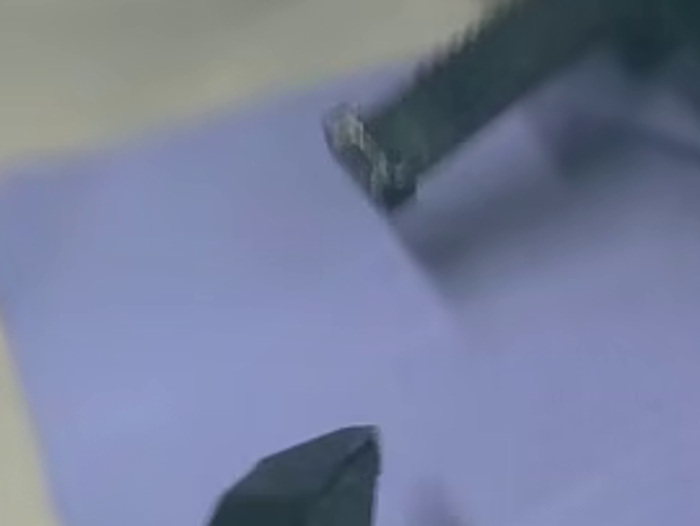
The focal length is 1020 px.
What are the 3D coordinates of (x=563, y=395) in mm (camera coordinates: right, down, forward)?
(27, 17, 125)

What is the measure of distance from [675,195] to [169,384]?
0.073 meters

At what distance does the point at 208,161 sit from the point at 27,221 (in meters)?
0.028

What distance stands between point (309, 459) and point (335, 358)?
0.048 metres

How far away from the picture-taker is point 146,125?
0.162 meters

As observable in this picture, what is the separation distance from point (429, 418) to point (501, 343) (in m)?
0.014

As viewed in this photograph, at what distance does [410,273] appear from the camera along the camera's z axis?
0.456 feet

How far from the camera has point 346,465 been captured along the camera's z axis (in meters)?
0.084

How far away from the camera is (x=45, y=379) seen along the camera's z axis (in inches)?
5.49

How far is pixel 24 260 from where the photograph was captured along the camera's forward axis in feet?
0.502

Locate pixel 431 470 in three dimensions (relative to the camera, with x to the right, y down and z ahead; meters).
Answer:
(0.010, 0.025, 0.122)

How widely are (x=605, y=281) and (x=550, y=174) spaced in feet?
0.063

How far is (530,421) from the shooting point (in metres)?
0.124

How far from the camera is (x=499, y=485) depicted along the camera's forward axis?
119mm

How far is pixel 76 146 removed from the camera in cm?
16.3

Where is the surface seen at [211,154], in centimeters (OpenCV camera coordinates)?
(-2.0, -1.6, 15.7)

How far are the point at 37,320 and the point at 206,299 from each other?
0.92 inches

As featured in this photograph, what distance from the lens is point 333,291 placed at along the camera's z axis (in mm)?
139
